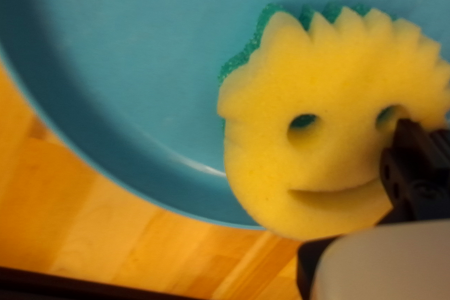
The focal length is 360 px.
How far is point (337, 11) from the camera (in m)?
0.132
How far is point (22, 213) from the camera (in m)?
0.185
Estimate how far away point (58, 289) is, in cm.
21.2
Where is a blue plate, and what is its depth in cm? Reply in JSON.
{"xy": [121, 93], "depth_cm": 15.4}
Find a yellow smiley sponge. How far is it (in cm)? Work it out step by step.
Position in the image: (331, 141)
Edge pixels: (256, 220), (390, 18)
Apparent size = sqrt((390 - 256)**2 + (220 - 18)**2) = 242 px
Real size ~ 9.5 cm
Distance from the camera = focal length * real size / apparent size = 360 * 9.5 / 242 = 14.1 cm
